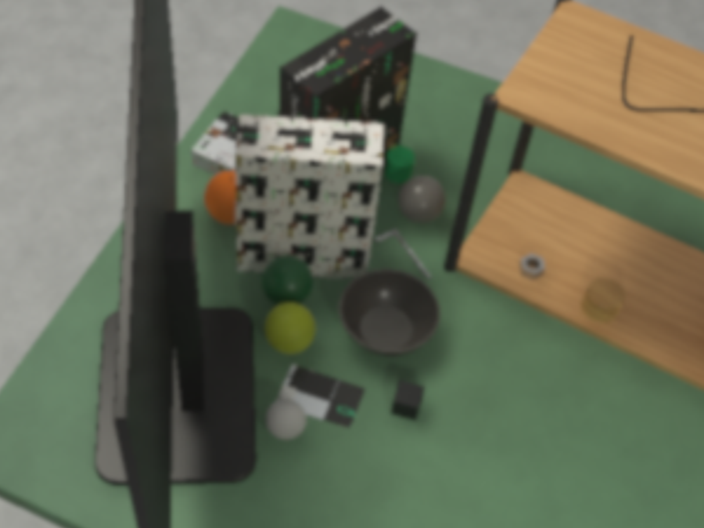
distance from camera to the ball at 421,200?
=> 1.34 m
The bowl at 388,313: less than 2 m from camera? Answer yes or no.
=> Yes
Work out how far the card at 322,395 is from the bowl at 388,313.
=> 0.13 m
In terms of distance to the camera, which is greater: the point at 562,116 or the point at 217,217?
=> The point at 217,217
